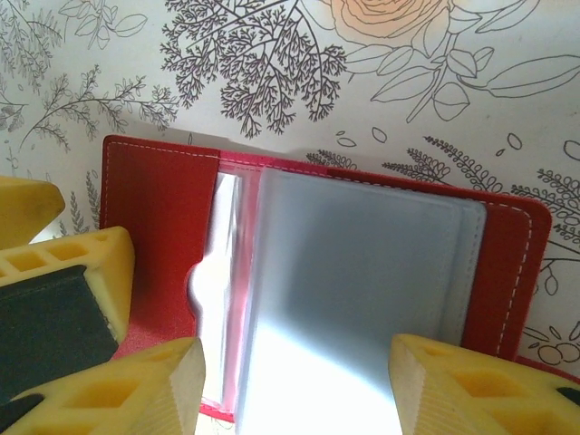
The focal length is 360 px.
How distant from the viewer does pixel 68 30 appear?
0.560ft

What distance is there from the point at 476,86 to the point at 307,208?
56 mm

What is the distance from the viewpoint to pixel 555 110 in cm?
8.3

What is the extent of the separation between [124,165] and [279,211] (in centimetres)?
7.5

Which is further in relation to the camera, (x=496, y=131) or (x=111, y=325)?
(x=111, y=325)

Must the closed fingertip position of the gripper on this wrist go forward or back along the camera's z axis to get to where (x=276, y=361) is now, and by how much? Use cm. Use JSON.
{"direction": "forward", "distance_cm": 2.3}

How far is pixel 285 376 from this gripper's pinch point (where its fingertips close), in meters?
0.028

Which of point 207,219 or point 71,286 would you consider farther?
point 207,219

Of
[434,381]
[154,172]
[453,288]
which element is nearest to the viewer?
[434,381]

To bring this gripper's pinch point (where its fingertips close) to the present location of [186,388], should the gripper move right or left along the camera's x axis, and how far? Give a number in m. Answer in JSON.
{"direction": "left", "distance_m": 0.025}

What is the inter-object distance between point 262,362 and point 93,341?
0.055 m

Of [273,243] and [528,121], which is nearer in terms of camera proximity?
[528,121]

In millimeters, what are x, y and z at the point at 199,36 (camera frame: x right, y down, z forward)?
(-35, -68, 132)

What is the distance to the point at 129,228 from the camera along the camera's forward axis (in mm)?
148

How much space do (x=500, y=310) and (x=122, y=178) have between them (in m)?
0.141

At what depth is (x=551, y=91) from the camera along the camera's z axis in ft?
0.274

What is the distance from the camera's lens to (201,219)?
130 mm

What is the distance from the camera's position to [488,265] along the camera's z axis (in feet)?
0.287

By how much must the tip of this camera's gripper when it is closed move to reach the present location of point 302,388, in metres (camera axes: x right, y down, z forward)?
(0.002, 0.019, 0.019)

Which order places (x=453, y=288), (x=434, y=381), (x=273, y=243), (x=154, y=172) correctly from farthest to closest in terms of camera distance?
1. (x=154, y=172)
2. (x=273, y=243)
3. (x=453, y=288)
4. (x=434, y=381)

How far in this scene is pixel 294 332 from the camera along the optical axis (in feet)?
0.368

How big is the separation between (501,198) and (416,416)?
0.055 meters

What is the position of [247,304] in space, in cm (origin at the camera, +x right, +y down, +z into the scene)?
(-1.6, 3.1, 12.4)

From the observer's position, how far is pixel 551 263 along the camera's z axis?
0.087 meters

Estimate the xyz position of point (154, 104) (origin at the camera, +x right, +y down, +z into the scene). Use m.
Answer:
(-0.058, -0.047, 0.148)

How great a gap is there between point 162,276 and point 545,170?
0.132 meters

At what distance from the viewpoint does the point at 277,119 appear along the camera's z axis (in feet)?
0.394
